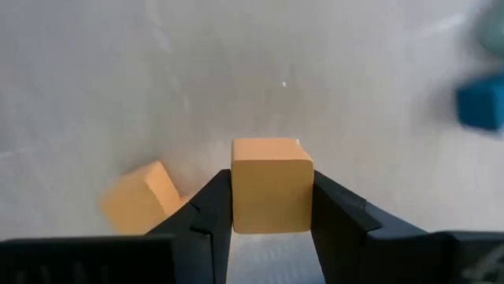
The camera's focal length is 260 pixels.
(1) If a laser pointer's dot moved from the blue block at pixel (480, 95) to the orange block at pixel (272, 162) on a screen displaying this picture, would it travel right or left?
Solution: Left.
(2) Starting your eye at the orange block at pixel (272, 162) in the image and moving it to the blue block at pixel (480, 95), does your gaze move left or right?
Solution: Right.
(3) Moving straight at a fixed speed, which of the blue block at pixel (480, 95) or the orange block at pixel (272, 162) would take the camera more seconds to touch?
Solution: The blue block.
